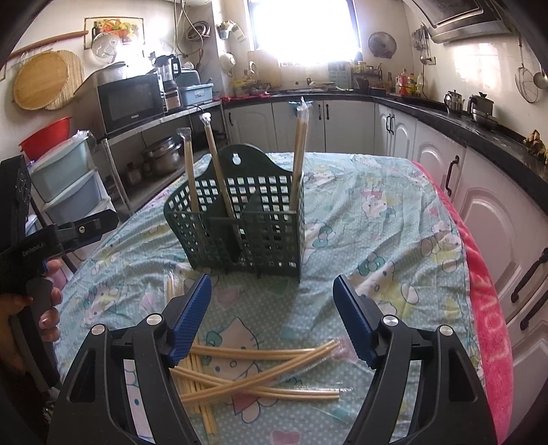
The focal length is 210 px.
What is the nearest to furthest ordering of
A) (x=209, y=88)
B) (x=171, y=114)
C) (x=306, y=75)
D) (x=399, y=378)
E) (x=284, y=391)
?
(x=399, y=378) → (x=284, y=391) → (x=171, y=114) → (x=209, y=88) → (x=306, y=75)

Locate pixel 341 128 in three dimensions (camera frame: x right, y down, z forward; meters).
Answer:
(0.546, -0.766, 1.477)

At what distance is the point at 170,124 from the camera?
1476 mm

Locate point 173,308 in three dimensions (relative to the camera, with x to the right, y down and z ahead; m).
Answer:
(-0.045, 0.038, 0.083)

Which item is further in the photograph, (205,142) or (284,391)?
(205,142)

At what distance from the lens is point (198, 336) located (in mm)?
215

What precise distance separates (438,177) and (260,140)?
4.832 ft

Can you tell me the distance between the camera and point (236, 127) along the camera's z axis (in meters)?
1.680

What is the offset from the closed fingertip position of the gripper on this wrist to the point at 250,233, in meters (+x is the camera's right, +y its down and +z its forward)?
(-0.026, -0.027, 0.112)

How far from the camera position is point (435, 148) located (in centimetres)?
52.3

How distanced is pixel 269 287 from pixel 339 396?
0.534 ft

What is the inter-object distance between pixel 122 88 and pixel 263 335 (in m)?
1.146

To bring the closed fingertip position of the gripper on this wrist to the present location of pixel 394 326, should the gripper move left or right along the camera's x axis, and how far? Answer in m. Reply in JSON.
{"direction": "right", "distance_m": 0.047}

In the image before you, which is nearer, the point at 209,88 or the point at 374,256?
the point at 374,256

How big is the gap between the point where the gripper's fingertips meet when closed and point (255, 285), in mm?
152

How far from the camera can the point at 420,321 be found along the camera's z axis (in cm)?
18.5

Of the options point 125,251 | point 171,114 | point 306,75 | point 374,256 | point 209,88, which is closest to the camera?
point 374,256

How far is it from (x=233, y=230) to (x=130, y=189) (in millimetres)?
1152

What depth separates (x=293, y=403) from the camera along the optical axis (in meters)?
0.145

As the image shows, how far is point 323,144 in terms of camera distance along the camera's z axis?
1.608 metres

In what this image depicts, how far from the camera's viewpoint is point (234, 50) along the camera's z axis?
162.9 centimetres

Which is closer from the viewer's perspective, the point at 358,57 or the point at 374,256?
the point at 374,256

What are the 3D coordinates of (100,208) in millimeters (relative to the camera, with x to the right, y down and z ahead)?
(-771, -74, 710)

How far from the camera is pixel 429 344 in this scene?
0.056 metres

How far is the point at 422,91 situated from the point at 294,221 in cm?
186.5

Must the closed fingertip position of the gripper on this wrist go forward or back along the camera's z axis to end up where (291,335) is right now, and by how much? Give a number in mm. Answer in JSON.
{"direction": "forward", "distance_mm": 78}
